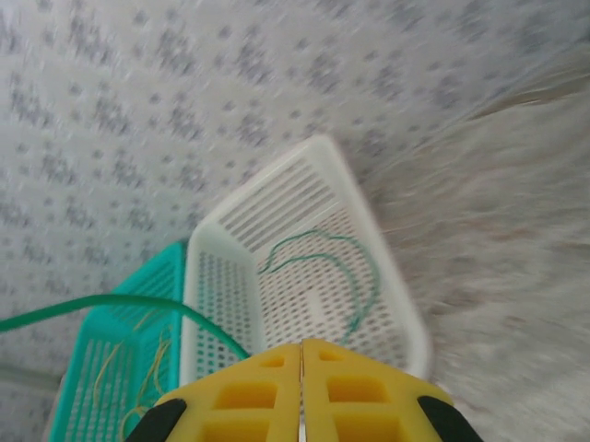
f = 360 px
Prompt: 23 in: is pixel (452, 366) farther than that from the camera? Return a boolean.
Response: false

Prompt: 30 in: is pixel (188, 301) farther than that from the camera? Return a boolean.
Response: false

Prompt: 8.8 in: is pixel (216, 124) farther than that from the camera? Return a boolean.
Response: true

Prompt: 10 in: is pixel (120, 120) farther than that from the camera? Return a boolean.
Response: true

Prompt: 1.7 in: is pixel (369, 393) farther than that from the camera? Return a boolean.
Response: true

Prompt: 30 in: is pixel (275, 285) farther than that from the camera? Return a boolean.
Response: false

